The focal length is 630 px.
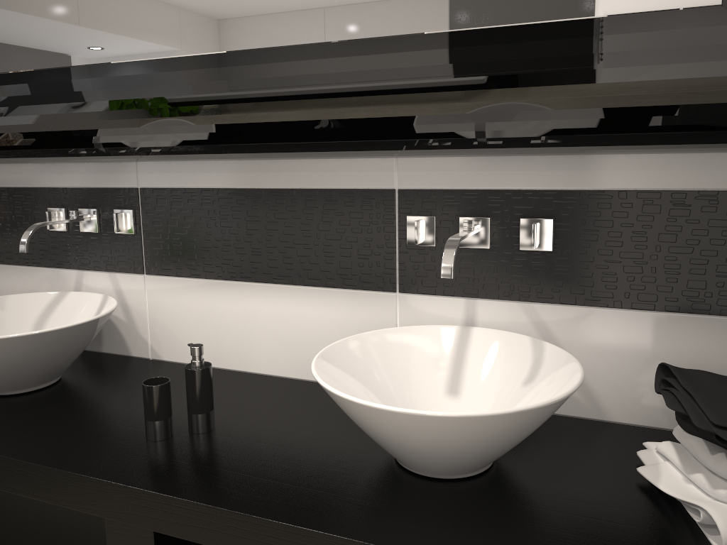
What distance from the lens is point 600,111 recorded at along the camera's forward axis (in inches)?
48.6

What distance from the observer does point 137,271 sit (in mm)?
2022

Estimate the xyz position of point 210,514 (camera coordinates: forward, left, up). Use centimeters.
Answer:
(118, 29, -49)

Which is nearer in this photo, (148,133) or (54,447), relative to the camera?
(54,447)

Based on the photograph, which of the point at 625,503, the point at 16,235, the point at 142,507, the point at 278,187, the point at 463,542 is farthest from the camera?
the point at 16,235

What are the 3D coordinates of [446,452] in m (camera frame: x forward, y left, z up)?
(1.15, -0.15, -0.37)

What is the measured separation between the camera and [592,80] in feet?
3.95

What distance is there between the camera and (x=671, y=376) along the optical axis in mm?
1379

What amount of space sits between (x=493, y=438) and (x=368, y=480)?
29 cm

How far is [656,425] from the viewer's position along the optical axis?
58.2 inches

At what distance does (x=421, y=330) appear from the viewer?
1.59 m

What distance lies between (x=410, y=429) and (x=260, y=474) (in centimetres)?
38

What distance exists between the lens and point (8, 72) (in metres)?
1.76

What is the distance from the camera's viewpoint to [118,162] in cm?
199

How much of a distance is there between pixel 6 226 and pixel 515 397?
185 centimetres

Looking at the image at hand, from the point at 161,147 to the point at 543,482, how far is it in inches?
49.8

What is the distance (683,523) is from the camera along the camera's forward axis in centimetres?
110

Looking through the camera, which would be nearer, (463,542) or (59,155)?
(463,542)

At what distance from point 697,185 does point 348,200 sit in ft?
2.74

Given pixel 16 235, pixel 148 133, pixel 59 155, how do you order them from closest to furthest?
1. pixel 148 133
2. pixel 59 155
3. pixel 16 235

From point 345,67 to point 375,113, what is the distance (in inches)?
4.7

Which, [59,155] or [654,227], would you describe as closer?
[654,227]

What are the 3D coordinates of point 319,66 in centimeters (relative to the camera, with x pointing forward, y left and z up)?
(140, 10, 41)
